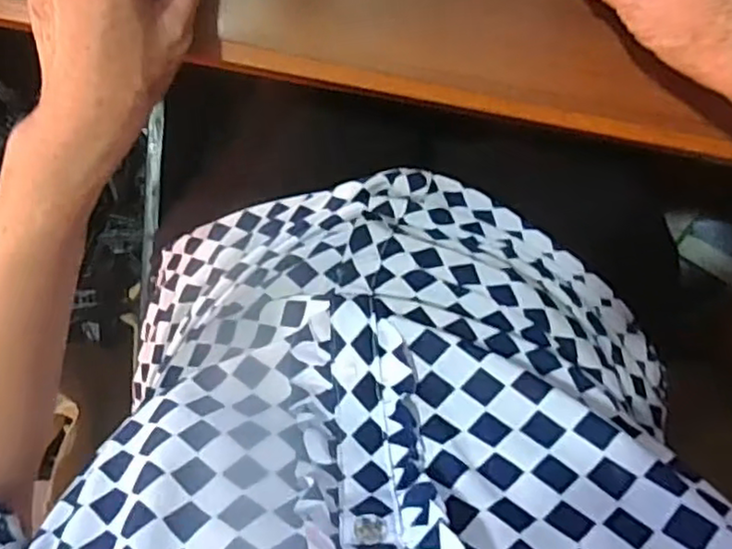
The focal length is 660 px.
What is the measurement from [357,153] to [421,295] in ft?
0.493

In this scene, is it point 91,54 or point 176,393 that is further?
point 176,393

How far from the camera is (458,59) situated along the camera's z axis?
361 millimetres

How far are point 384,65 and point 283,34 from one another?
0.058 meters

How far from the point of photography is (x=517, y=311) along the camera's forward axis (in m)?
0.377

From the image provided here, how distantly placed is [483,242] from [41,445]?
0.279 metres

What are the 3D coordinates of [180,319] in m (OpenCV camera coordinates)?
(-0.123, 0.028, 0.430)

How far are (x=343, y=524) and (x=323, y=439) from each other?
0.042 meters

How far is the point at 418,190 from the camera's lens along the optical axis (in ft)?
1.470

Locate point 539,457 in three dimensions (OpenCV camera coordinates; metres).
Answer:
(0.068, 0.072, 0.297)

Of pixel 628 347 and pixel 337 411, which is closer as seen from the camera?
pixel 337 411

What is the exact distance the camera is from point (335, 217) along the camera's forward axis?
1.396 ft

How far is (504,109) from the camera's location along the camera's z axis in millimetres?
368

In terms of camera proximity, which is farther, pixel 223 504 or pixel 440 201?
pixel 440 201

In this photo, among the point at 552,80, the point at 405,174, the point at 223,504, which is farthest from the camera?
the point at 405,174

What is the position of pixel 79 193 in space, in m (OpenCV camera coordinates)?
(-0.135, -0.038, 0.295)

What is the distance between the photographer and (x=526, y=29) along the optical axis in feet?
1.186

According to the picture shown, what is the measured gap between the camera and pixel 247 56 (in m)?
0.344

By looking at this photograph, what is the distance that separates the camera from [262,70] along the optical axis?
34.8 cm

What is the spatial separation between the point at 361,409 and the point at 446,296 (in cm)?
8.7

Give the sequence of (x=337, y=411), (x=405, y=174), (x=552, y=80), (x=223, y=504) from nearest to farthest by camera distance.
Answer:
(x=223, y=504)
(x=337, y=411)
(x=552, y=80)
(x=405, y=174)

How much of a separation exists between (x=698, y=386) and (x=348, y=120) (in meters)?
0.606

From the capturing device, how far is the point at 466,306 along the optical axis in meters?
0.368
